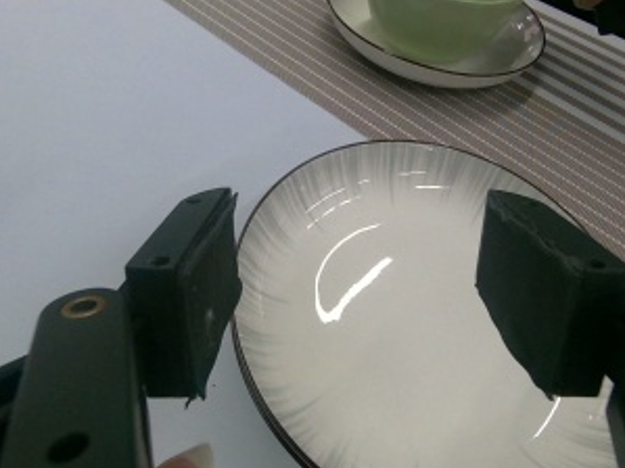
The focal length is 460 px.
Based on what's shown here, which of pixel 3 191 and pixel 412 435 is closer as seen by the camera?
pixel 412 435

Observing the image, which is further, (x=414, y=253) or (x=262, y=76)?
(x=262, y=76)

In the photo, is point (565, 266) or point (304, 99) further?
point (304, 99)

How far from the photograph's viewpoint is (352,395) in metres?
0.190

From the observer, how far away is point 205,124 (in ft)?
0.964

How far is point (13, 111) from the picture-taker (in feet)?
0.922

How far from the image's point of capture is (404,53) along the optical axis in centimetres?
33.3

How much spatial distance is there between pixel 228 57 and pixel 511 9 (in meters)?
0.202

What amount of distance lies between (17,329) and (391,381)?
16.7 centimetres

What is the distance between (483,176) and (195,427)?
19.0 centimetres

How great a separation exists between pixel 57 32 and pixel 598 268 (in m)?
0.379

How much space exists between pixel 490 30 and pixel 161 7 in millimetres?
255

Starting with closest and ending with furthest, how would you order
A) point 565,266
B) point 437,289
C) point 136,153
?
1. point 565,266
2. point 437,289
3. point 136,153

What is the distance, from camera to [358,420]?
18.3cm

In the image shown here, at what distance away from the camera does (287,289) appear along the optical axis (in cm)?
21.1

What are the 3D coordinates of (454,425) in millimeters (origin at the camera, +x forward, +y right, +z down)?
(189, 60, 80)

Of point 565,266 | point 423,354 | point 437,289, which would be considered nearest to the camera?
point 565,266

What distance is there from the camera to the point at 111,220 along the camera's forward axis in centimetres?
24.3

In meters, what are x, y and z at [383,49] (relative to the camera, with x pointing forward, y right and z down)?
(0.310, 0.049, -0.128)

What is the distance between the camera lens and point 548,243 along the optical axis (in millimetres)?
81

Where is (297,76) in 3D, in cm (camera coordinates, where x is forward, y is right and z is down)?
(33.4, -1.0, -11.7)

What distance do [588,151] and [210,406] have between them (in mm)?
307

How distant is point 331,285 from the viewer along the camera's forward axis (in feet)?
0.721
